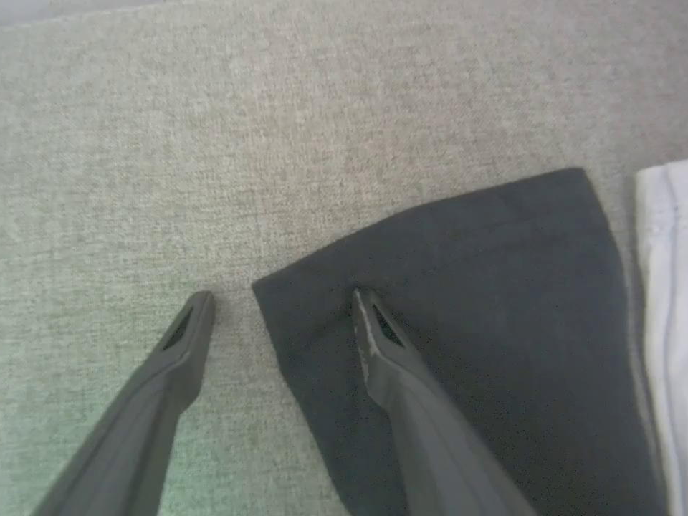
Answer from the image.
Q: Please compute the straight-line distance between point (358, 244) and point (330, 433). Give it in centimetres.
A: Roughly 5.5 centimetres
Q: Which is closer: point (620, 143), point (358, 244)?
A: Point (358, 244)
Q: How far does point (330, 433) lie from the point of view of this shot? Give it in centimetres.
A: Roughly 10.0 centimetres
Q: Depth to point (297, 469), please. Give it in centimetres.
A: Roughly 9.9 centimetres
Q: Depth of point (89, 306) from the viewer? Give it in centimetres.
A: Roughly 10.2 centimetres
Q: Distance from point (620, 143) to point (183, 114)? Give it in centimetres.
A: Roughly 15.3 centimetres
